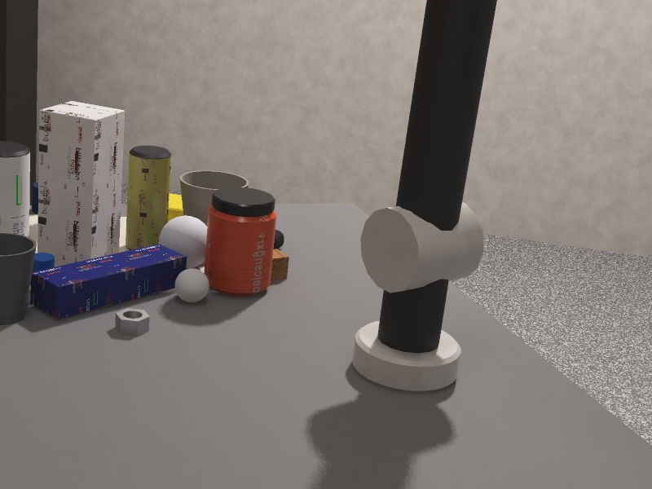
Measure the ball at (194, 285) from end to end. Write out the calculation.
Actual size ~ 3.8 cm
Opposite edges: (175, 285), (209, 285)
Size in pixels = 209 - 175 = 34 px
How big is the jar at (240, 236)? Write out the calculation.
Actual size ~ 13.2 cm
Opposite edges: (236, 295), (244, 187)
Size in pixels = sqrt((244 - 236)**2 + (295 - 187)**2) = 108 px
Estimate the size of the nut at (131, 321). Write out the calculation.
Actual size ~ 3.5 cm
Opposite edges: (116, 320), (148, 323)
Size in pixels = sqrt((148 - 116)**2 + (323 - 320)**2) = 32 px
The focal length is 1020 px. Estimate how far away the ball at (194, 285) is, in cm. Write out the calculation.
Depth = focal length * actual size / size in pixels = 1020 * 3.8 / 34 = 114.0 cm
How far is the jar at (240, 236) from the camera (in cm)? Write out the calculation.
Depth = focal length * actual size / size in pixels = 1020 * 13.2 / 108 = 124.7 cm
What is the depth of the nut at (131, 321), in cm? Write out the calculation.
Depth = focal length * actual size / size in pixels = 1020 * 3.5 / 32 = 111.6 cm
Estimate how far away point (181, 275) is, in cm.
118.3
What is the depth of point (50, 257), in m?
1.185
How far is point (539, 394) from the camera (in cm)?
106.3
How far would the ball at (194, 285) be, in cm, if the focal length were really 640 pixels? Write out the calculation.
Depth = focal length * actual size / size in pixels = 640 * 3.8 / 34 = 71.5 cm
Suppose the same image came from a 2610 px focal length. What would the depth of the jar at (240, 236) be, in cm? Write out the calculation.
Depth = focal length * actual size / size in pixels = 2610 * 13.2 / 108 = 319.0 cm
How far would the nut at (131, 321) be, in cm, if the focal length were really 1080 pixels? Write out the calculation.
Depth = focal length * actual size / size in pixels = 1080 * 3.5 / 32 = 118.1 cm
